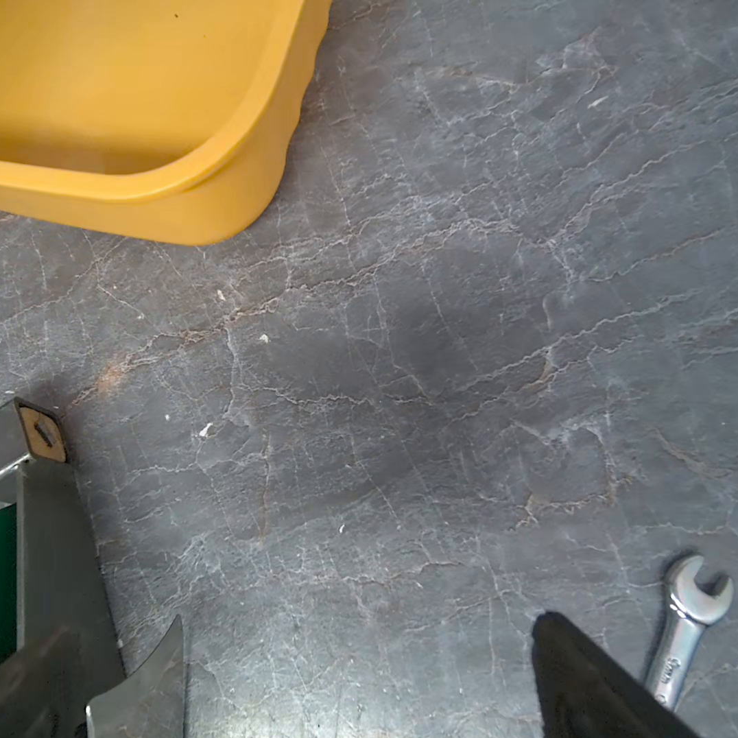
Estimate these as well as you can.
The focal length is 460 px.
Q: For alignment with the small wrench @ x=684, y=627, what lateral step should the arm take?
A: Something like 0.138 meters to the right.
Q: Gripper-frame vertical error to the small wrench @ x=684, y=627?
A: Move the gripper 0.056 meters down.
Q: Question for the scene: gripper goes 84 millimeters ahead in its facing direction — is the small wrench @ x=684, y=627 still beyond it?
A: No
